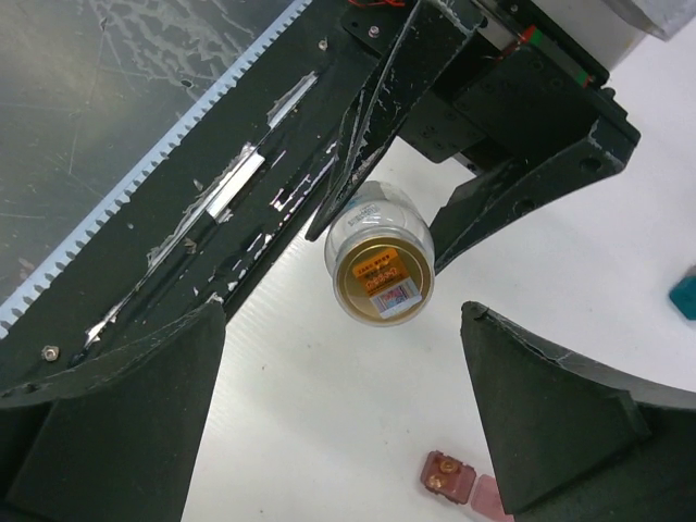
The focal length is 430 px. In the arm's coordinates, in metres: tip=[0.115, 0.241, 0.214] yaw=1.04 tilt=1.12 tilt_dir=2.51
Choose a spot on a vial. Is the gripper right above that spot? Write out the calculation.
Vial: pixel (377, 249)
Going straight down, the gripper lands at: (290, 338)
Error right in the picture ≈ 0.013 m
Error up in the picture ≈ 0.023 m
Picture right, in the arm's axes = (cos(yaw), sin(yaw)) = (cos(1.04), sin(1.04)) = (0.506, 0.862)
Picture up, in the arm's axes = (-sin(yaw), cos(yaw)) = (-0.862, 0.506)
Move = error right * picture right + error up * picture up = 0.013 * (0.506, 0.862) + 0.023 * (-0.862, 0.506) = (-0.013, 0.023) m
New position = tip + move = (0.115, 0.241) + (-0.013, 0.023) = (0.102, 0.264) m
Length of the move = sqrt((-0.013)^2 + 0.023^2) = 0.026 m
Lined up (within 0.02 m)? 0.026 >= 0.02, so no
